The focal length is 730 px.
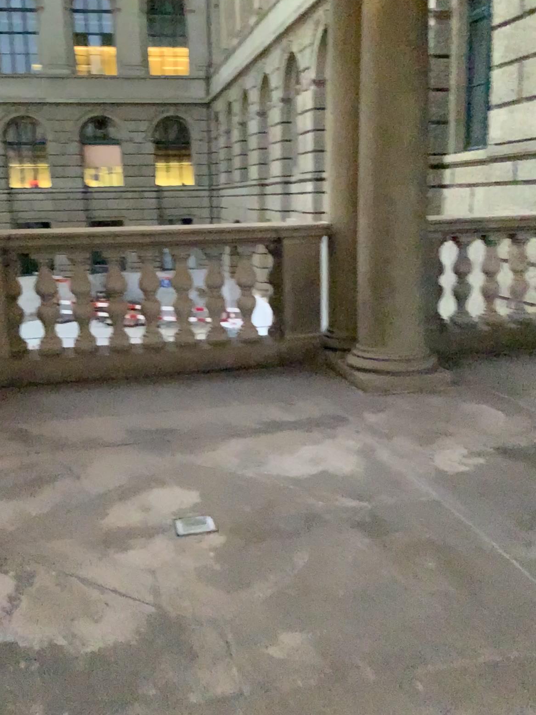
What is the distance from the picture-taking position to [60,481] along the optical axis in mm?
3195

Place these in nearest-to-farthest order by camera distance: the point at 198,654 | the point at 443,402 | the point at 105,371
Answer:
the point at 198,654, the point at 443,402, the point at 105,371

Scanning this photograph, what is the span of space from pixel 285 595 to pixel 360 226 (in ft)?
9.02

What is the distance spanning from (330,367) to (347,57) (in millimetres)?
2050

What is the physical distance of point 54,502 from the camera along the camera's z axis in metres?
2.97

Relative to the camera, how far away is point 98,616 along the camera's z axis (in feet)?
7.02

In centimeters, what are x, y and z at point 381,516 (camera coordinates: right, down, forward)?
(43, 60, 280)

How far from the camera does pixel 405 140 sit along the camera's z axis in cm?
423

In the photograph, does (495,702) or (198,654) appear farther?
(198,654)

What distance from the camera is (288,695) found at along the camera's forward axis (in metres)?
1.80

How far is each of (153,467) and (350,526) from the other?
1052 millimetres

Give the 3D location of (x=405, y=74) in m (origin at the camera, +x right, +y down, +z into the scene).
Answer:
(0.78, -1.61, 4.14)

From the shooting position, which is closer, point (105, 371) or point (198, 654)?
point (198, 654)

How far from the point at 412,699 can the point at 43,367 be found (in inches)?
139

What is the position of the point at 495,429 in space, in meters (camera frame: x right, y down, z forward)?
(1.16, 0.37, 3.78)

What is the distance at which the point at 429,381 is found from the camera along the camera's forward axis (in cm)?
461

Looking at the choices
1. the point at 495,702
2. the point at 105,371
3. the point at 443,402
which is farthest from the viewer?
the point at 105,371

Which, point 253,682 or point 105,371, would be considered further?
point 105,371

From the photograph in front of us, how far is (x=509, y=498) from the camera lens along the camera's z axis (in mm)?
2930

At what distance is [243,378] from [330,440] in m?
1.31

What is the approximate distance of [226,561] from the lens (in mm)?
2461

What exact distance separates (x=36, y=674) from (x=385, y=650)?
0.90 metres

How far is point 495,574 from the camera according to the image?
2.35 metres
